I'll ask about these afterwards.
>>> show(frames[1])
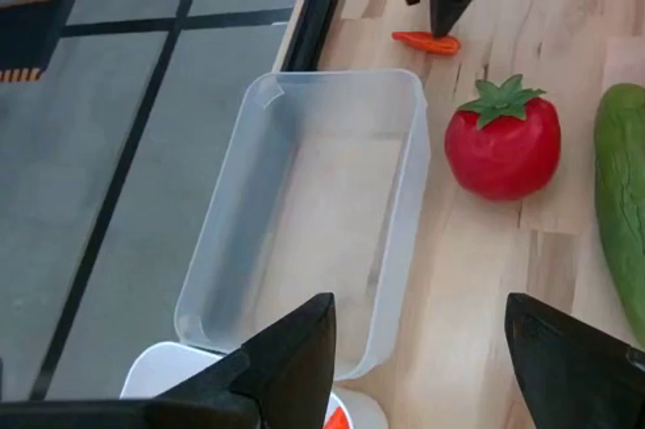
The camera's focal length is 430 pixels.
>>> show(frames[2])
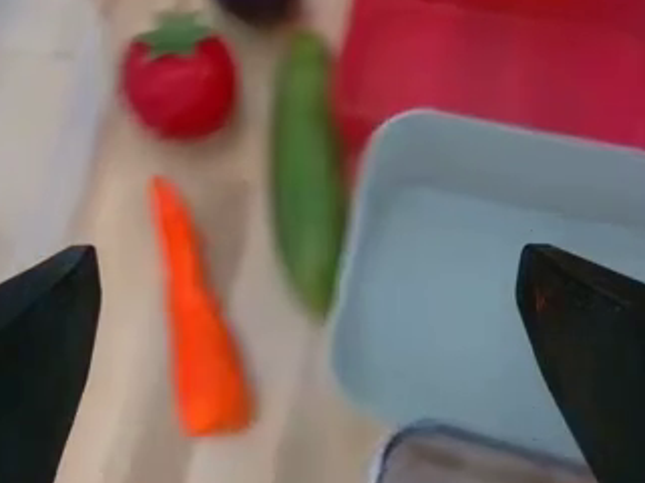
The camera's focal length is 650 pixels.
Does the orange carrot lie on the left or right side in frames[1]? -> right
